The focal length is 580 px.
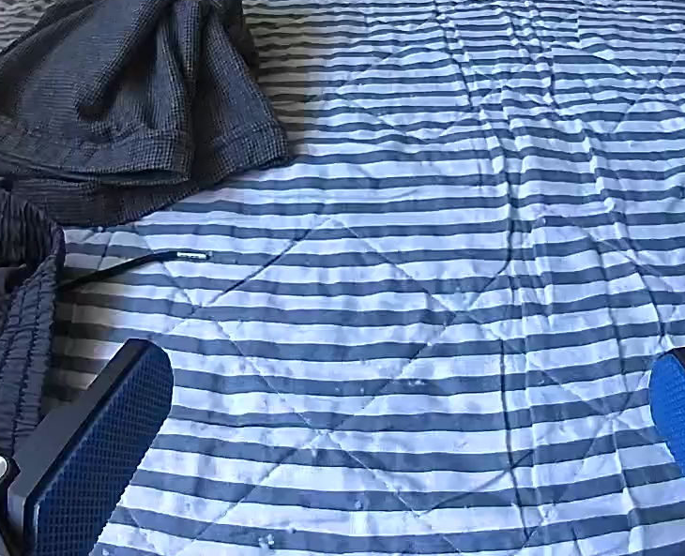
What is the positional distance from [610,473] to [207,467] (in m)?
0.210

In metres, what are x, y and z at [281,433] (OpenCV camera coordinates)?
(-0.034, 0.085, 0.310)

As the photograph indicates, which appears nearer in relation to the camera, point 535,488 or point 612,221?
point 535,488

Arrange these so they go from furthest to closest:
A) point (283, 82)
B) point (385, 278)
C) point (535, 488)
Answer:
1. point (283, 82)
2. point (385, 278)
3. point (535, 488)

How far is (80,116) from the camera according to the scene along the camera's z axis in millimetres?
422

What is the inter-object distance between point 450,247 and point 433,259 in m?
0.015

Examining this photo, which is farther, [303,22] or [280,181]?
[303,22]

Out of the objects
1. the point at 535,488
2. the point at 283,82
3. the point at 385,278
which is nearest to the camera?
the point at 535,488

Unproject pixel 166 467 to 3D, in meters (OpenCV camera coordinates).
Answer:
(-0.097, 0.107, 0.300)

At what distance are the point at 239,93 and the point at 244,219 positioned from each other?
0.111 meters

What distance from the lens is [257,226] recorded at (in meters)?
0.407

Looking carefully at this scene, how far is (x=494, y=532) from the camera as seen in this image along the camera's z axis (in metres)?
0.263

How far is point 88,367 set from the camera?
345mm

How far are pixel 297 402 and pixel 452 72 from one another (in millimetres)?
345

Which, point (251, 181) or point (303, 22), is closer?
point (251, 181)

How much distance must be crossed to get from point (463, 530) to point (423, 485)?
0.031 meters

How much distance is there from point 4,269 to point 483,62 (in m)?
0.458

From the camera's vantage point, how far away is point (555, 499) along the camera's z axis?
0.878 feet

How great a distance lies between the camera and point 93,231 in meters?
0.419

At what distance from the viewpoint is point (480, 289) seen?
35.5cm

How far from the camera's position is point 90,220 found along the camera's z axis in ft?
1.373

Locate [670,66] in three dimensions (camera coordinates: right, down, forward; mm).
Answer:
(332, -206, 493)

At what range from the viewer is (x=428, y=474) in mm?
287
